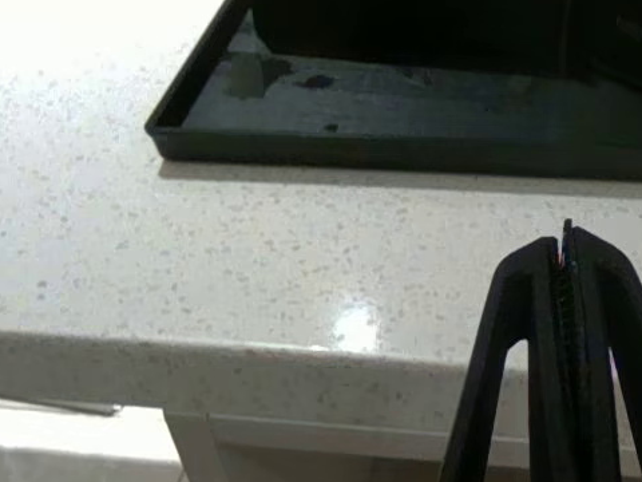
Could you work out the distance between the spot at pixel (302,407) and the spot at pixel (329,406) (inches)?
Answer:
roughly 0.4 in
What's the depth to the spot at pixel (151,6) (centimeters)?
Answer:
roughly 50.5 cm
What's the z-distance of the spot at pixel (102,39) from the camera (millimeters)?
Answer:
roughly 475 mm
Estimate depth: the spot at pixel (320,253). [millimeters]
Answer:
roughly 339 mm
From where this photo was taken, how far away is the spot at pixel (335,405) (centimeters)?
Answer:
roughly 31.3 cm
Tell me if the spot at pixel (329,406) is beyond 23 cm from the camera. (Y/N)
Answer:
Y
